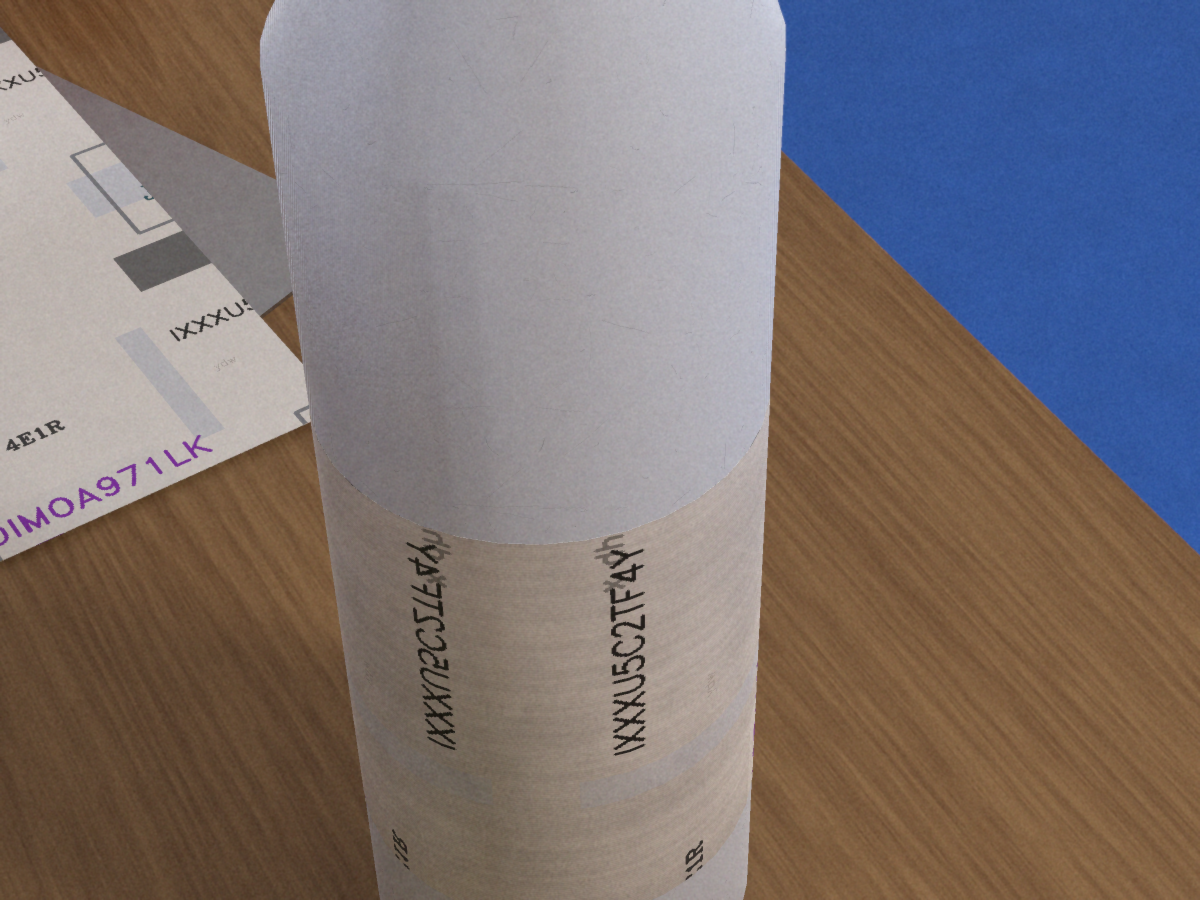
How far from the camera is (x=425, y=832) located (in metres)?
0.47

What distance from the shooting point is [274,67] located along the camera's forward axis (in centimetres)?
36.7

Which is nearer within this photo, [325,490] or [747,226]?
[747,226]

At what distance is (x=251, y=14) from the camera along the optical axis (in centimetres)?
80.8

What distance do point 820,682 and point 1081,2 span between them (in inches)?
70.01

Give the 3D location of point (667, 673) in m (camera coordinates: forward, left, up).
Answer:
(0.435, -0.013, -0.043)

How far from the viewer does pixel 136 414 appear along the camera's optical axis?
654 mm

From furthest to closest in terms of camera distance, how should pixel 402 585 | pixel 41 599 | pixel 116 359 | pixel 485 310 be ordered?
pixel 116 359, pixel 41 599, pixel 402 585, pixel 485 310

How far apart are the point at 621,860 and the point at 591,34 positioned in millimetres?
195

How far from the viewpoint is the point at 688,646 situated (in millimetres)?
435

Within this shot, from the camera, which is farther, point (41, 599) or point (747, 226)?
point (41, 599)

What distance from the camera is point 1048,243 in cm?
196.1

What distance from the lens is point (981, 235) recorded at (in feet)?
6.46

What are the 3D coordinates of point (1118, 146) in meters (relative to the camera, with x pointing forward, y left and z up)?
(2.060, -0.472, 0.276)

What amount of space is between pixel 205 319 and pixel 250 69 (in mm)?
135

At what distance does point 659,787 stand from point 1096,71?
180.1 centimetres

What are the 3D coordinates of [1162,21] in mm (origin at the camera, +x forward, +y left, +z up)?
(2206, -548, 417)

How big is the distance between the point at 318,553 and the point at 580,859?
6.89 inches

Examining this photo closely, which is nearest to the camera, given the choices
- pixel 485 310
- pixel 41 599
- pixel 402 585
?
pixel 485 310

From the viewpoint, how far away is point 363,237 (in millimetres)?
363

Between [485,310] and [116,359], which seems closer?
[485,310]

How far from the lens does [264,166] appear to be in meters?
0.74

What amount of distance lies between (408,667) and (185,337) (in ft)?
0.88
